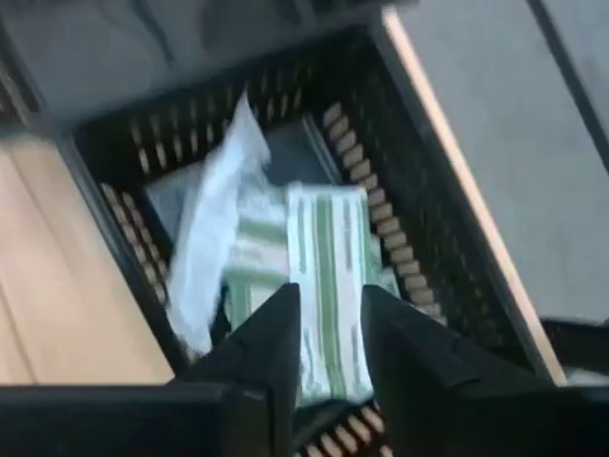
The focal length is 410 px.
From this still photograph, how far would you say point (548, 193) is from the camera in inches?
49.38

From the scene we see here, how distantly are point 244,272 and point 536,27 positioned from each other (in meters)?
1.548

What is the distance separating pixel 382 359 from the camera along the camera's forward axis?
88 millimetres

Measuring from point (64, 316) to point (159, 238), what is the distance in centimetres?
4.5

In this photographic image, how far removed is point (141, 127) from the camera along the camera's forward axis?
132 millimetres

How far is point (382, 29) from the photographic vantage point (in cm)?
14.9

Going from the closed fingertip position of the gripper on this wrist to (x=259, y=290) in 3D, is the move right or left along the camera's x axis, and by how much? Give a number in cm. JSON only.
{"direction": "left", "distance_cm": 2.4}

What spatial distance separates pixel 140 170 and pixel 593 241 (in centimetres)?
147.6

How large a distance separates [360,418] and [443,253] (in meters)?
0.078

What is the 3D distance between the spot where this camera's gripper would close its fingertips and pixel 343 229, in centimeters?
6.3

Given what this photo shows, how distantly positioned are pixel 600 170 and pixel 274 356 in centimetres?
159.8

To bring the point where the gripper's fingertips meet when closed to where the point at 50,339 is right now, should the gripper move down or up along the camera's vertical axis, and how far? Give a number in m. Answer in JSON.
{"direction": "down", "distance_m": 0.022}

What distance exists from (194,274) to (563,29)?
165.6 centimetres

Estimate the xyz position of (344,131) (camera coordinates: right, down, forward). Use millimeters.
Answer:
(17, -42, 181)

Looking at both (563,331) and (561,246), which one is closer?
(563,331)

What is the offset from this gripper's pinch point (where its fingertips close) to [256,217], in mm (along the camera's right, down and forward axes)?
(-26, -23, 51)

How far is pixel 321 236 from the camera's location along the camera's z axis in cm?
16.5

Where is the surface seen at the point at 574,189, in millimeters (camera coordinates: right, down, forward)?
(832, -120, 1289)

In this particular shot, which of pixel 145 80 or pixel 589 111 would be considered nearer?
pixel 145 80

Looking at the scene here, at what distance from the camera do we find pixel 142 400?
35mm

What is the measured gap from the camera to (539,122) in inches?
50.42

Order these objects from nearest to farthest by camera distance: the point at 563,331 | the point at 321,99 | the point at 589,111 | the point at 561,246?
the point at 321,99 → the point at 563,331 → the point at 561,246 → the point at 589,111

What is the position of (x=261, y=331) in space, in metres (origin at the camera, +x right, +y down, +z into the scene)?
(-0.008, 0.019, 0.076)

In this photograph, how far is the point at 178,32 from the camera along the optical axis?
17.7cm

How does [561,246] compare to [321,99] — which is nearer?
[321,99]

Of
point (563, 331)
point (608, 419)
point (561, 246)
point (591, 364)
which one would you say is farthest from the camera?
point (561, 246)

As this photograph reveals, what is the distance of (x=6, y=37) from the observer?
0.155 meters
